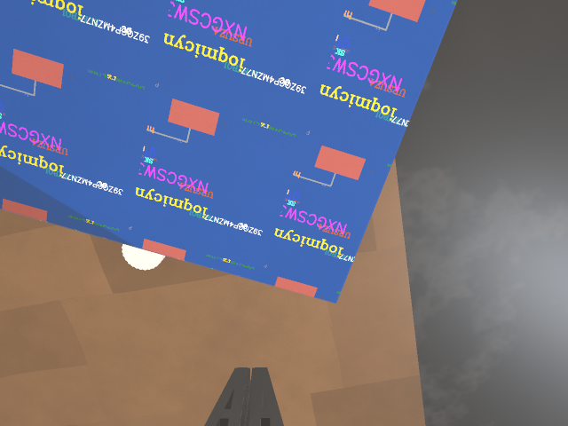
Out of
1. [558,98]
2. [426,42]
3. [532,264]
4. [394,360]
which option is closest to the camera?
[426,42]

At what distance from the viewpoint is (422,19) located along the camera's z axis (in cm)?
11.3

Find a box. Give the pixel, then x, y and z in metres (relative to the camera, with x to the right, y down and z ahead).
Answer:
(213, 124), at (-0.024, -0.031, 0.124)

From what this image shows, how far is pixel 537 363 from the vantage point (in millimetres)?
247

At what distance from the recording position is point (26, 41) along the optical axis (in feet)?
0.384

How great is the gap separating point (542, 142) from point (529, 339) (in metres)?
0.132

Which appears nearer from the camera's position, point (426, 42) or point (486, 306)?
point (426, 42)

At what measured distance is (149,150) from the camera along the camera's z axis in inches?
5.00

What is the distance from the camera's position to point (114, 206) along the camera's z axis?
13.4cm

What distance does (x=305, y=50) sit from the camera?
0.383 ft

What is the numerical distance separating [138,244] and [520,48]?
212mm

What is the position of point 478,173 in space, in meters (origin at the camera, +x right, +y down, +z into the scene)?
(0.113, -0.023, 0.209)

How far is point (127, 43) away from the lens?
117mm

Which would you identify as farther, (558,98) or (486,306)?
(486,306)

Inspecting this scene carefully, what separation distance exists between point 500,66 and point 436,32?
104 mm

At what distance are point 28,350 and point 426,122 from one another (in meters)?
0.300

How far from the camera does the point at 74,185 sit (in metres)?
0.131

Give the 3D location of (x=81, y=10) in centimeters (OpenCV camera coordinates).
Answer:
(-6.5, -6.5, 11.4)
